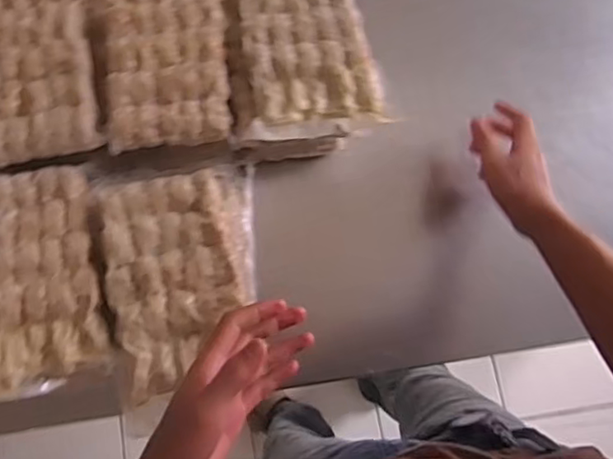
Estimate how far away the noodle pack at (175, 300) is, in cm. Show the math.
Endpoints: (158, 173), (158, 400)
True span: about 23.8 cm
Span in the image = 400 - 173 = 227 px
Focal length: about 600 px
Distance = focal length * true span / span in the image = 600 * 23.8 / 227 = 62.9 cm
